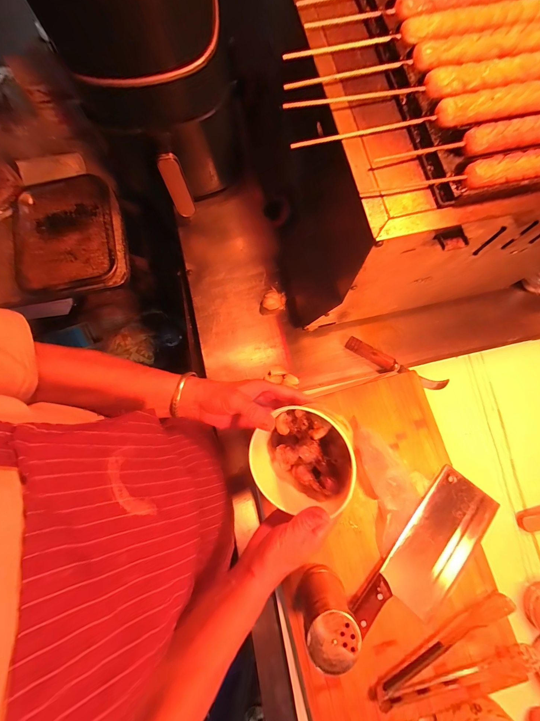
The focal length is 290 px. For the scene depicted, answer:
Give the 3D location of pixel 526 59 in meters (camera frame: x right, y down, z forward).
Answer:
(0.260, -0.304, 0.279)

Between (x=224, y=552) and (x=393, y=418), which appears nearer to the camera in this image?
(x=224, y=552)

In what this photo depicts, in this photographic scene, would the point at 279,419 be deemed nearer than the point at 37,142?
Yes

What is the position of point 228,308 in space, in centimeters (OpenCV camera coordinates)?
(-7.5, -9.8, 54.4)

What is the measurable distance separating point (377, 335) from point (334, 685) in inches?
21.02

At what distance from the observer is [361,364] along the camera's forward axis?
1.713ft

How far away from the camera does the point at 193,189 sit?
0.553 m

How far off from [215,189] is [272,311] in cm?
26.9

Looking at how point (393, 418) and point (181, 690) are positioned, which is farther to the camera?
point (393, 418)

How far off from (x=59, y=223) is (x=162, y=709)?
0.744m

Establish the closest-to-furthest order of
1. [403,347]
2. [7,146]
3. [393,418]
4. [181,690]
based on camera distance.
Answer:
[181,690], [393,418], [403,347], [7,146]

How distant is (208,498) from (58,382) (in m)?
0.215

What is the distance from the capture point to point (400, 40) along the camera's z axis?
0.984 ft

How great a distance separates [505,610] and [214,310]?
62.4cm

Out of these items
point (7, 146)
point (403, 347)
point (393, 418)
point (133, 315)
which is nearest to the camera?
point (393, 418)

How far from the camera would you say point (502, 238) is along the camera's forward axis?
0.312 metres

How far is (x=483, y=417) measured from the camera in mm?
481

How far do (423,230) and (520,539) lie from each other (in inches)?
19.75

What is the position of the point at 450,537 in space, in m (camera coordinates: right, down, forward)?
(0.274, 0.266, 0.425)

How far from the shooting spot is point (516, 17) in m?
0.290

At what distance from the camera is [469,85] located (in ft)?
0.914

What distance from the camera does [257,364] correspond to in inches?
20.85

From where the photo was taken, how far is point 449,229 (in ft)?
0.890
